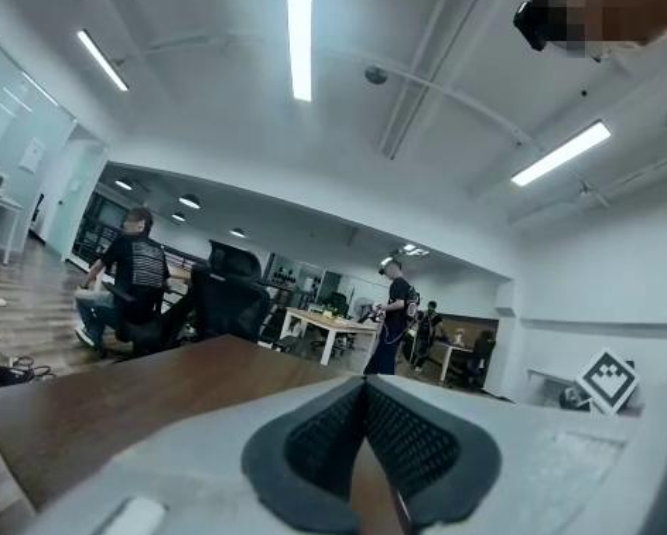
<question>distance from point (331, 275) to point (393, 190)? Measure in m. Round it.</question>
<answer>~2.39 m</answer>
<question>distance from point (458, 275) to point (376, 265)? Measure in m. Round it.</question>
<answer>~2.14 m</answer>
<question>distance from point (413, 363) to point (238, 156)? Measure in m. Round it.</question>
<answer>~5.01 m</answer>
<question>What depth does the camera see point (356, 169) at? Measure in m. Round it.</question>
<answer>~2.97 m</answer>
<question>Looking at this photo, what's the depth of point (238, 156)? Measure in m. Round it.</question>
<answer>~2.91 m</answer>
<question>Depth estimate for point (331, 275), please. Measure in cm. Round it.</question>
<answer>~472 cm</answer>
